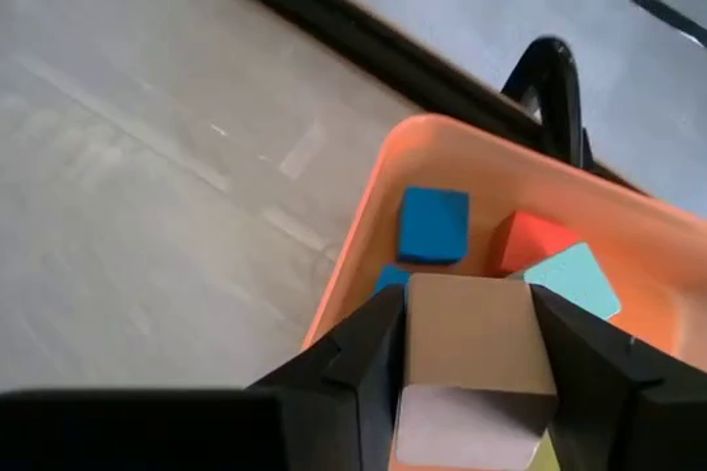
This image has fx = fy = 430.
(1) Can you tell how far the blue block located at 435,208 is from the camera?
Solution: approximately 19.5 cm
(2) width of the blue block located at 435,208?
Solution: approximately 3.1 cm
